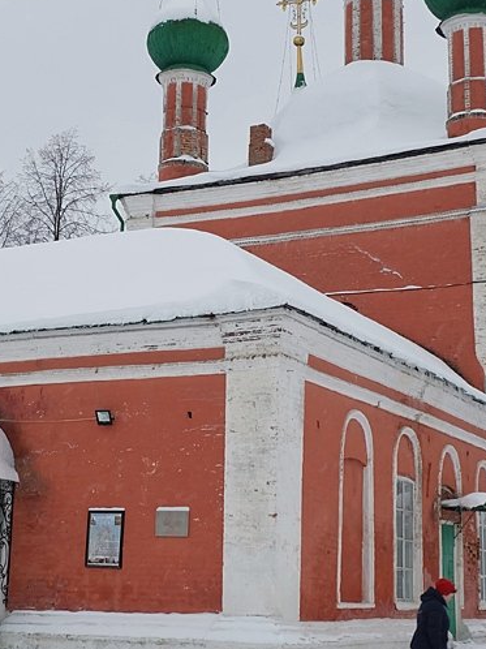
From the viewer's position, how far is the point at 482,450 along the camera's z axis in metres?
16.9

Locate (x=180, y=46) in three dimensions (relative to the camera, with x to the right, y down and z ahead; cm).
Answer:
(-109, -487, 2134)

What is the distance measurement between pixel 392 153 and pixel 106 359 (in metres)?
7.40

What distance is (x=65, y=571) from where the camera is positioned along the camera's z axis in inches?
485

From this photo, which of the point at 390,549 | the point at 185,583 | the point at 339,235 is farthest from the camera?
the point at 339,235

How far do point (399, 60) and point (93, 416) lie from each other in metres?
11.7

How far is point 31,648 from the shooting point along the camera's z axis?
12064mm

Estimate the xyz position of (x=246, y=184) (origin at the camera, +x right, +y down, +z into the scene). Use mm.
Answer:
(63, -2245, 19698)

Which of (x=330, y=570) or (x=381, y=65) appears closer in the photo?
(x=330, y=570)

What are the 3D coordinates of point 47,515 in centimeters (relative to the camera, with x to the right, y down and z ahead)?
(-197, 192, 1256)

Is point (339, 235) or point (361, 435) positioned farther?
point (339, 235)

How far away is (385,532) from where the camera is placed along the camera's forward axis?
13667mm

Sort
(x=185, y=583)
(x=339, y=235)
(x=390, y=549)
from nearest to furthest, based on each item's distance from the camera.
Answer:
(x=185, y=583), (x=390, y=549), (x=339, y=235)

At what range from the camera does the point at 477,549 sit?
54.4 feet

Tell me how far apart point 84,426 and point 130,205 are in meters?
8.62

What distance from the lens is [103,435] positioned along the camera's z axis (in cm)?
1245

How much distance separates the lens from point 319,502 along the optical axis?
480 inches

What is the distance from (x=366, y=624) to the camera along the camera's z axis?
505 inches

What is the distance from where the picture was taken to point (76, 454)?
12.6 metres

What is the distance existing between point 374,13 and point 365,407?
10.4 m

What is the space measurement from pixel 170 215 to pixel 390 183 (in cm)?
395

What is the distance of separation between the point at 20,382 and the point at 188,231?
304 centimetres
